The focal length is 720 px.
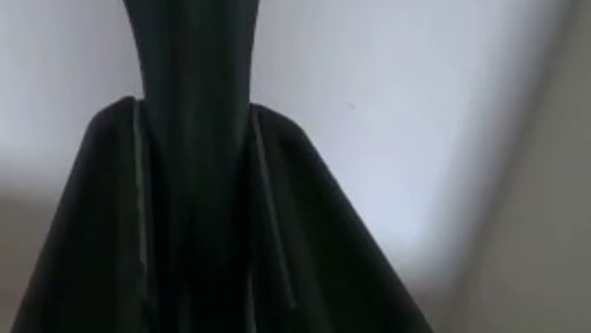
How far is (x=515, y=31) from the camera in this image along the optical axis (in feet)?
1.087

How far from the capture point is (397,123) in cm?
34.3

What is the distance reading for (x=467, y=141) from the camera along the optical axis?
0.353 metres

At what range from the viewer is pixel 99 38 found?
1.008ft

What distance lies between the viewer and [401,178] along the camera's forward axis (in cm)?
35.7

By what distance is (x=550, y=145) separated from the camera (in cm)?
33.3

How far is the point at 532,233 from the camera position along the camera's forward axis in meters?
0.333

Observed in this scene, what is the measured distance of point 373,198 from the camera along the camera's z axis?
359 mm
